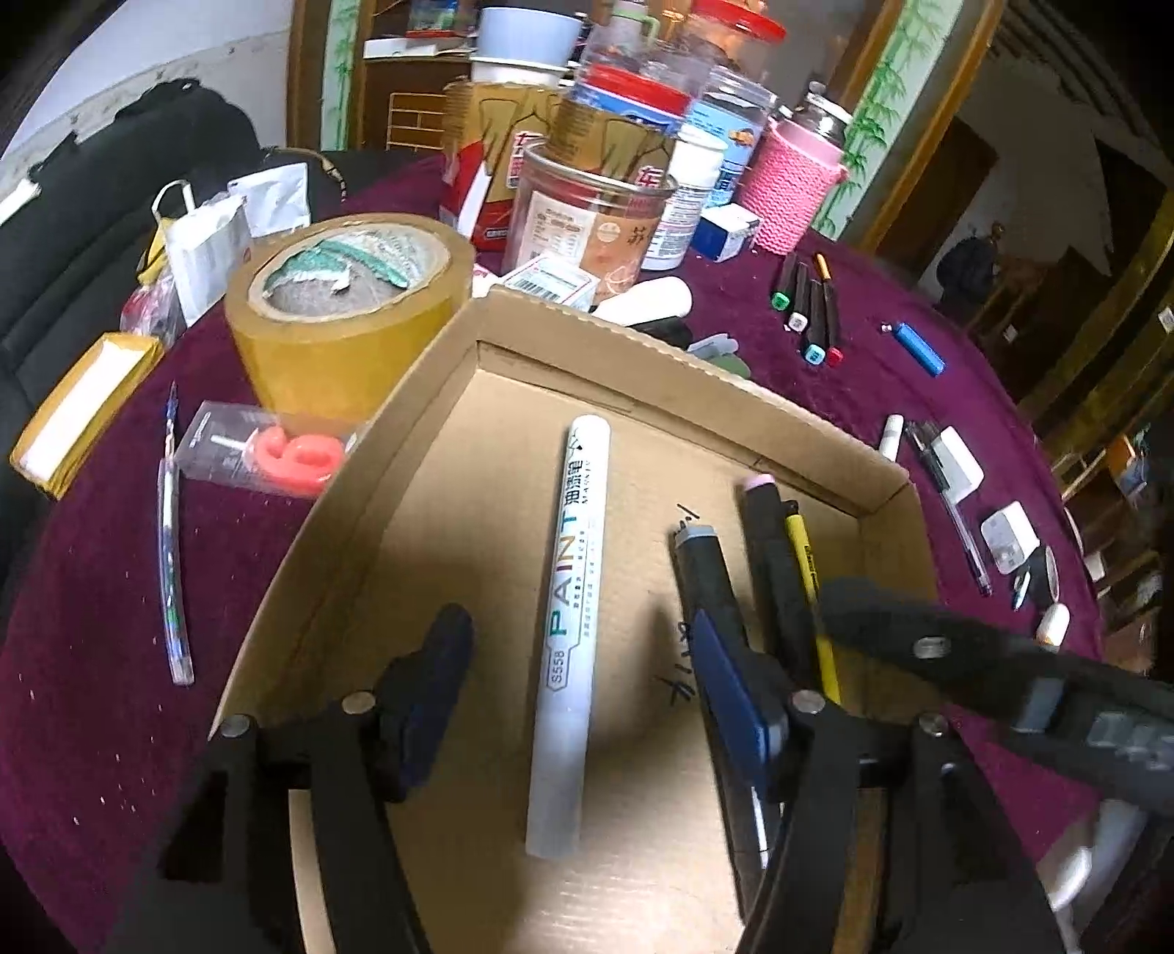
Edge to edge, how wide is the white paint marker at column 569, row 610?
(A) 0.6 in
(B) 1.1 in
A
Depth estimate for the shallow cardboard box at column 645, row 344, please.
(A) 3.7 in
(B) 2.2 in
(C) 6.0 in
C
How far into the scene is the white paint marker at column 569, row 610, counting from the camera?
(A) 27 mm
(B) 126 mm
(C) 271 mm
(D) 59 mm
B
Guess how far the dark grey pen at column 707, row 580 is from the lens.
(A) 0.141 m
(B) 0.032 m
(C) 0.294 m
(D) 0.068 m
A
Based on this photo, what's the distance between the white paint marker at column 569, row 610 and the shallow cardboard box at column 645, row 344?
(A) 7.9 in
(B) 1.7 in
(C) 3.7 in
C
